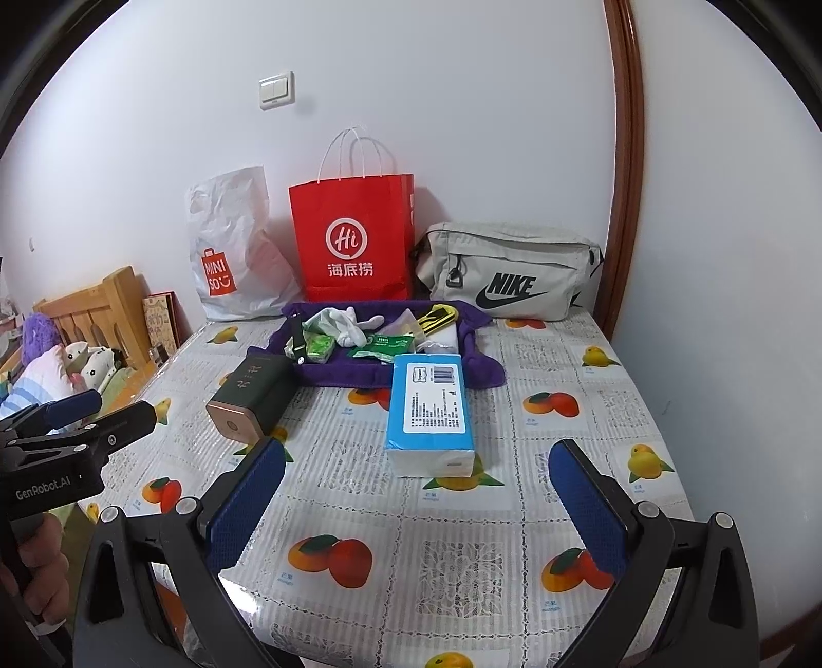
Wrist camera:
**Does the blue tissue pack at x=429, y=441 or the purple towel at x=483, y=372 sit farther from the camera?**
The purple towel.

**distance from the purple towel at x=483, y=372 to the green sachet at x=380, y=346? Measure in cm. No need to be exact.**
~17 centimetres.

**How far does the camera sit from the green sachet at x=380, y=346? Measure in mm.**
~505 millimetres.

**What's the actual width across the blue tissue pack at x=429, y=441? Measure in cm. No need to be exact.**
~9 centimetres.

